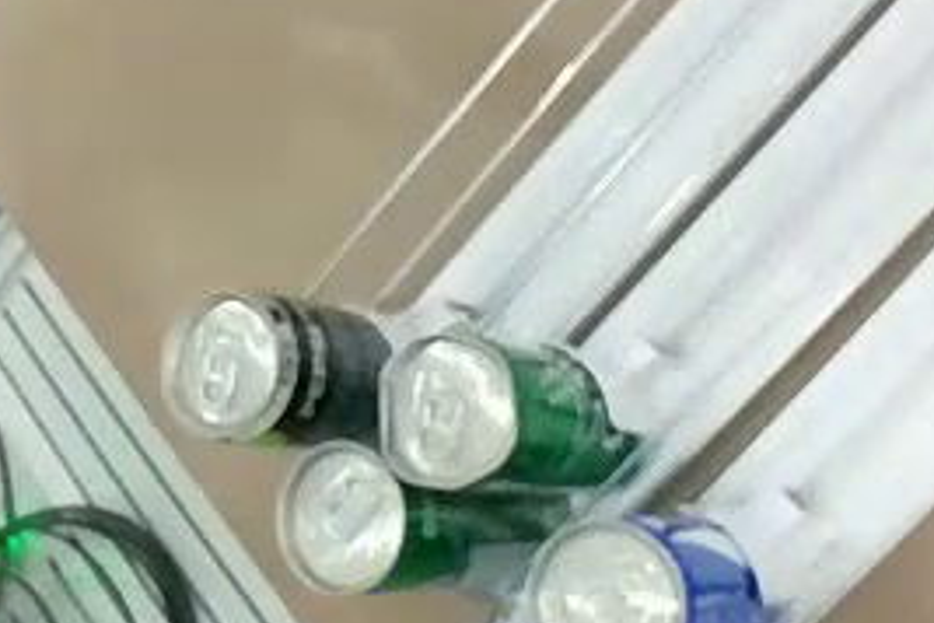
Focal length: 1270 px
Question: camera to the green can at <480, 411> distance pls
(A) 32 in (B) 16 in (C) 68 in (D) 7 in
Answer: (B) 16 in

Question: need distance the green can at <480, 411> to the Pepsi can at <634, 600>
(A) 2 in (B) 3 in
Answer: (B) 3 in

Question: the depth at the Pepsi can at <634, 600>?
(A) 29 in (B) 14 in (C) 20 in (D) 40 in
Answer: (B) 14 in

